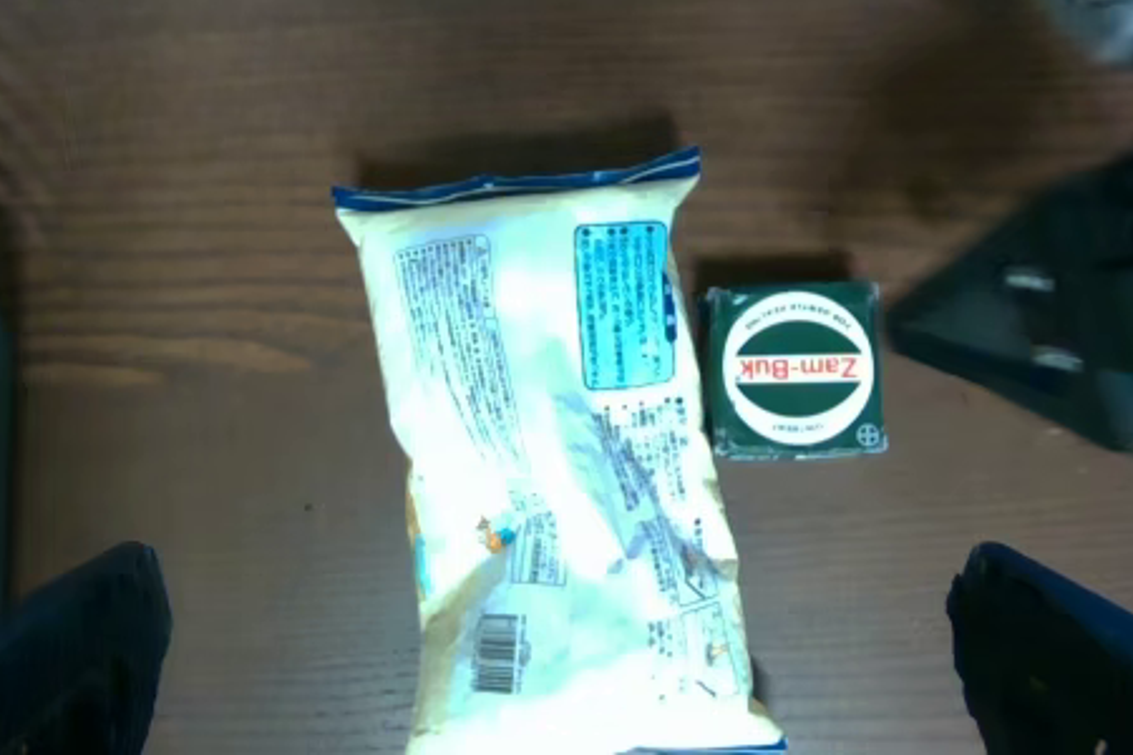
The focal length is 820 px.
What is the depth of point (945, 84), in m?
0.334
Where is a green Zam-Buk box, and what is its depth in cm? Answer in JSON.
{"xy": [794, 356], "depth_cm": 29.8}
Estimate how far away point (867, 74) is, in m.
0.334
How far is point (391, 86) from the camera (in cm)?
33.4
